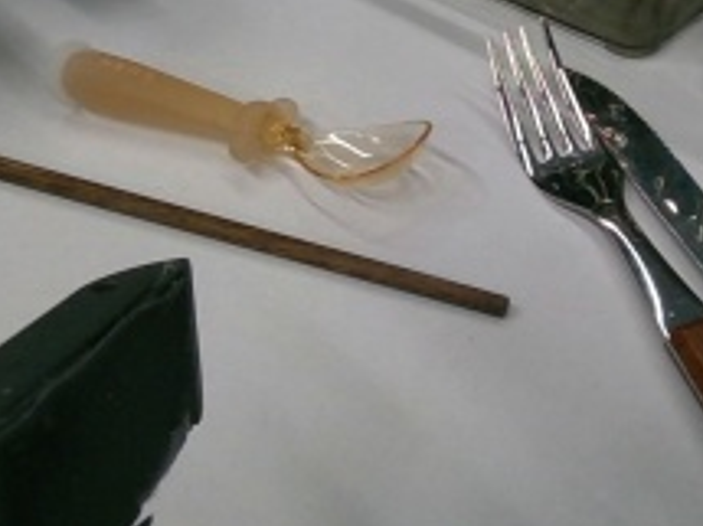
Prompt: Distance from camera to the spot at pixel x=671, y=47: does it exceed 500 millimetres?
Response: no

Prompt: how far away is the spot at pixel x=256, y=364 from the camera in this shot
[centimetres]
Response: 16 centimetres

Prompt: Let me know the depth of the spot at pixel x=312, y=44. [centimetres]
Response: 25 centimetres

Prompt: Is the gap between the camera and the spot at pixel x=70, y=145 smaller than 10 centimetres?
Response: no

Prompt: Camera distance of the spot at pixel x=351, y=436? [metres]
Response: 0.15 metres

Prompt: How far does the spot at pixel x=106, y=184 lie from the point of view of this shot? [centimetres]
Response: 22 centimetres

